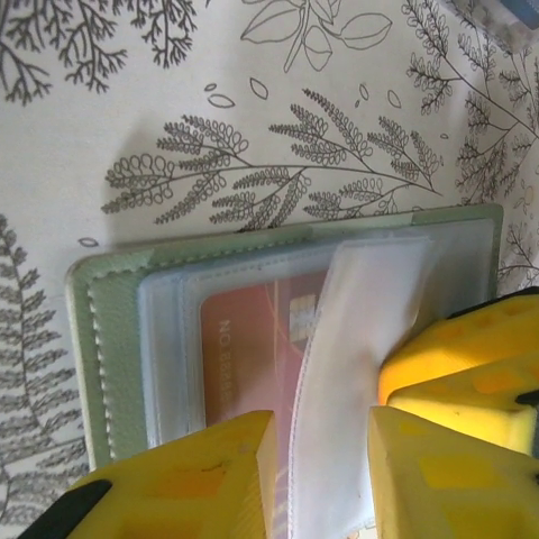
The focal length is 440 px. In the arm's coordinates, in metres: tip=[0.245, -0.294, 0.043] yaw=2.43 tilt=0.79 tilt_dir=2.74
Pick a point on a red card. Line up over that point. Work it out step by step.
Red card: pixel (249, 348)
Where the gripper would land: (269, 398)
Offset right in the picture ≈ -0.005 m
Offset up in the picture ≈ 0.015 m
Picture right, in the arm's axes = (cos(yaw), sin(yaw)) = (cos(2.43), sin(2.43)) = (-0.757, 0.653)
Picture up, in the arm's axes = (-sin(yaw), cos(yaw)) = (-0.653, -0.757)
Move = offset right × picture right + offset up × picture up = -0.005 × (-0.757, 0.653) + 0.015 × (-0.653, -0.757) = (-0.006, -0.015) m
Target = tip + move = (0.245, -0.294) + (-0.006, -0.015) = (0.239, -0.309) m
Distance to move = √((-0.006)² + (-0.015)²) = 0.016 m
Lined up already (within 0.02 m)? 0.016 < 0.02, so yes
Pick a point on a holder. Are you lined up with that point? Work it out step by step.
Holder: pixel (109, 326)
Where the gripper would land: (269, 398)
Offset right in the picture ≈ -0.033 m
Offset up in the picture ≈ 0.026 m
Picture right, in the arm's axes = (cos(yaw), sin(yaw)) = (cos(2.43), sin(2.43)) = (-0.757, 0.653)
Picture up, in the arm's axes = (-sin(yaw), cos(yaw)) = (-0.653, -0.757)
Move = offset right × picture right + offset up × picture up = -0.033 × (-0.757, 0.653) + 0.026 × (-0.653, -0.757) = (0.008, -0.041) m
Target = tip + move = (0.245, -0.294) + (0.008, -0.041) = (0.253, -0.335) m
Distance to move = √(0.008² + (-0.041)²) = 0.042 m
Lined up (within 0.02 m)? 0.042 ≥ 0.02, so no
